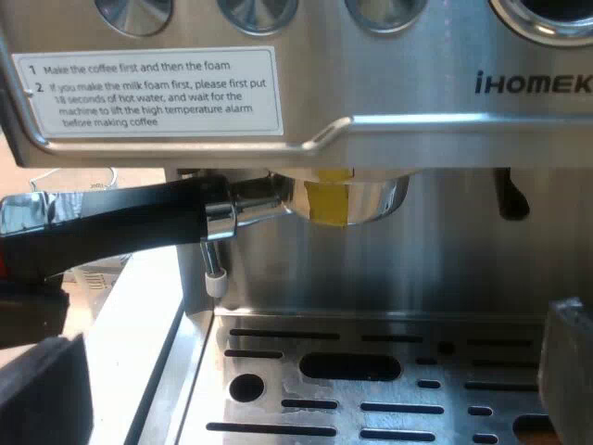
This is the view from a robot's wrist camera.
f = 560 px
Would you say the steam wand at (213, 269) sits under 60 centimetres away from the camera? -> Yes.
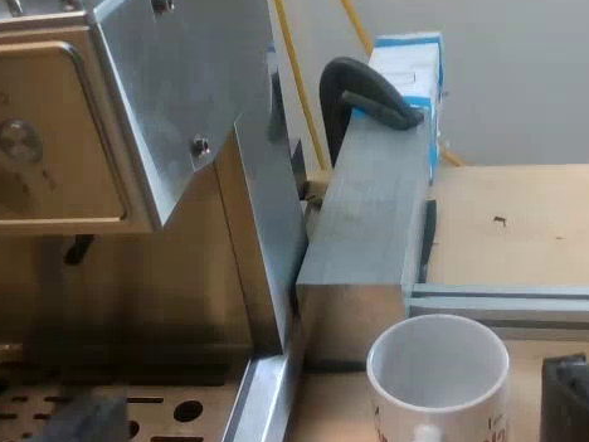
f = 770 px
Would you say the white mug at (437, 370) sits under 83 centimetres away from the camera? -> Yes.
